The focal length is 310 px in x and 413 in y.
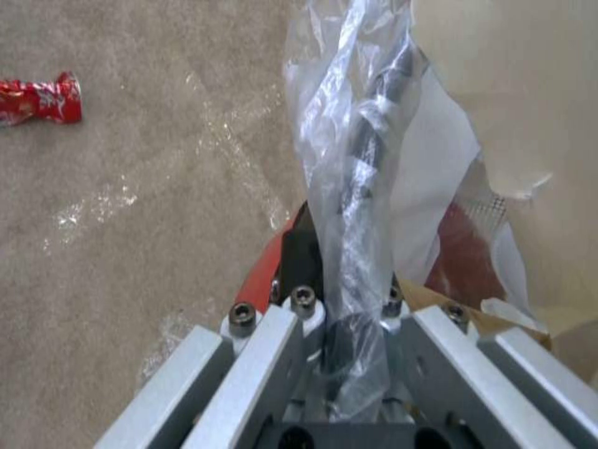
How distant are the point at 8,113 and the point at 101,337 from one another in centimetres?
29.3

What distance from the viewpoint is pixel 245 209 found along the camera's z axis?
0.515 m

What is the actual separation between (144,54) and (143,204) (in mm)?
241

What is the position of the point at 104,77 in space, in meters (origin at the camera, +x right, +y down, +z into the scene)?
(-0.338, -0.188, 0.520)

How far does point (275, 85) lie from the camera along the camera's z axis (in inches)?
25.37

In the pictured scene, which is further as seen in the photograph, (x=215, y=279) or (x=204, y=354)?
(x=215, y=279)

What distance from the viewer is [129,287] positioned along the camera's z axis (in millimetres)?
419

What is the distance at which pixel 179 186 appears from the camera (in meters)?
0.492

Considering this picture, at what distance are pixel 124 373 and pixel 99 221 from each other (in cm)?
16.9

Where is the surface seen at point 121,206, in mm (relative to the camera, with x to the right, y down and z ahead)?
(-267, -18, 453)

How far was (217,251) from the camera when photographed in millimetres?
474

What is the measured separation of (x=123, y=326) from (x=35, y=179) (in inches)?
8.31

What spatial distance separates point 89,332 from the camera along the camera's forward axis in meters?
0.387

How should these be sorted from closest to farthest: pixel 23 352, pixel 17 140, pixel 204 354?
pixel 204 354
pixel 23 352
pixel 17 140

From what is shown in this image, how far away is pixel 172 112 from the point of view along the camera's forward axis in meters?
0.536

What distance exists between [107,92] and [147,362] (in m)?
0.349

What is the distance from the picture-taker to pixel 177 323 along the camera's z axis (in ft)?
1.375

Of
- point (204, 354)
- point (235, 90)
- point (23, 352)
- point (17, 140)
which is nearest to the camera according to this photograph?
point (204, 354)

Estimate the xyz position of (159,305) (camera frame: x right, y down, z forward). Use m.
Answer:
(-0.196, 0.087, 0.421)

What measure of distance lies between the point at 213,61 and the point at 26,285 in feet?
1.374

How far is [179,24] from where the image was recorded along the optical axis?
2.026 ft

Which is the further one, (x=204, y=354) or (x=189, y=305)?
(x=189, y=305)
